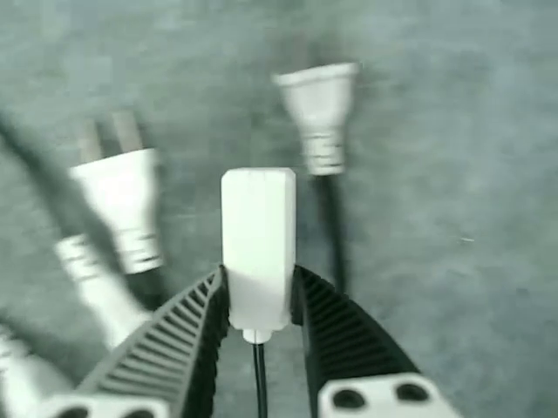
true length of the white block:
0.06 meters
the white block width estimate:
0.02 meters
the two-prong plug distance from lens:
0.13 meters
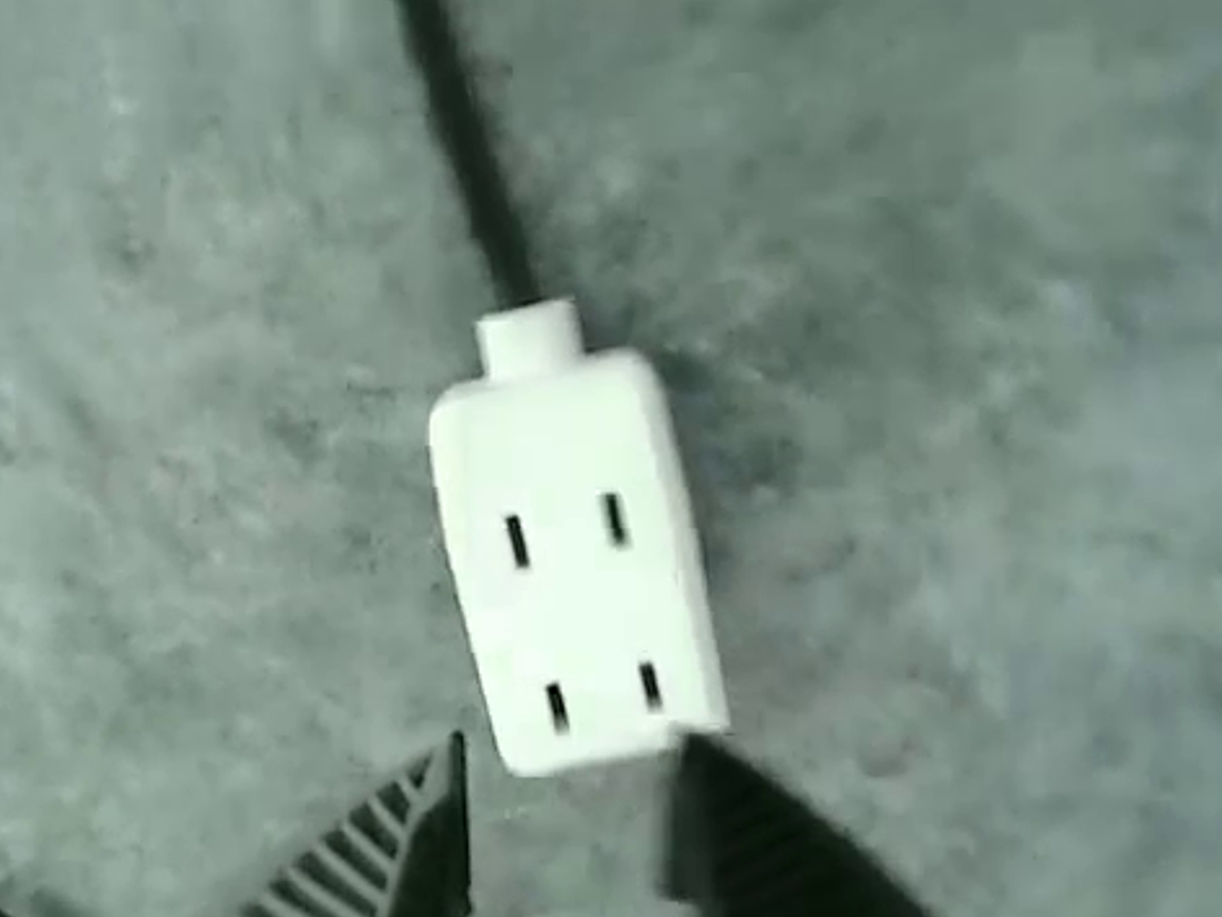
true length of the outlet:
0.05 meters
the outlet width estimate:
0.03 meters
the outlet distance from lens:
0.14 meters
